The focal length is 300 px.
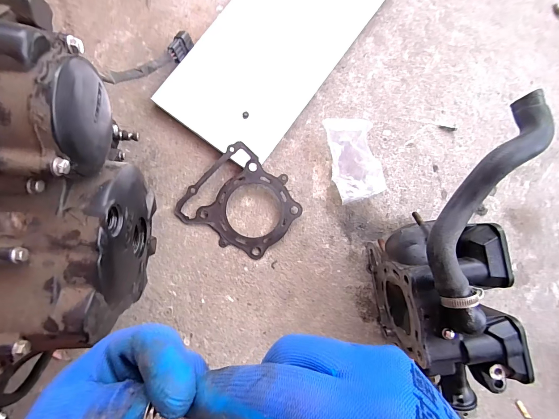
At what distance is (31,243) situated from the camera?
0.191 meters

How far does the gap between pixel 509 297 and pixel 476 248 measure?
236mm

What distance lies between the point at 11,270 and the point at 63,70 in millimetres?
128

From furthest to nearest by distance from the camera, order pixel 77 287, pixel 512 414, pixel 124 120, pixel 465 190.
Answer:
pixel 512 414
pixel 124 120
pixel 465 190
pixel 77 287

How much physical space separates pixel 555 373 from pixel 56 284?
663mm

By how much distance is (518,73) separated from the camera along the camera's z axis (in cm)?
48.2

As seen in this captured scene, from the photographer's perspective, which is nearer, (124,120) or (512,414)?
(124,120)

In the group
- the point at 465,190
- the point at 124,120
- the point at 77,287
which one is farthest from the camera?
the point at 124,120

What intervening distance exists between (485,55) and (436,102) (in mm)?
116

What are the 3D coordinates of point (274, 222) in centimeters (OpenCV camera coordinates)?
(-0.7, 1.9, 43.0)

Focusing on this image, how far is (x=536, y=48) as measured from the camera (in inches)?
19.16

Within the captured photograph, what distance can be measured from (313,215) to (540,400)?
1.470 feet

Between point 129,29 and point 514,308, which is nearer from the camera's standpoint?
point 129,29

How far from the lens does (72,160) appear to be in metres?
0.177

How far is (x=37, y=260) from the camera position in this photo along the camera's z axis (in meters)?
0.192

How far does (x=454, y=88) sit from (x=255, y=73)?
0.317 metres

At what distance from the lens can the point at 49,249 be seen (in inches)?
7.63

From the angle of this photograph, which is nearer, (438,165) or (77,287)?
(77,287)

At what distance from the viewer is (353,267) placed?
44.3 cm

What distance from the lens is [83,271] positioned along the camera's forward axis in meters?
0.199

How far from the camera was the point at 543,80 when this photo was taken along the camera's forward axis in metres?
0.480

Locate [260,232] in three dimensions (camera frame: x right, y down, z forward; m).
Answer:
(-0.027, 0.033, 0.427)

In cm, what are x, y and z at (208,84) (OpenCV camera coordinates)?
(-9.9, -17.6, 41.5)
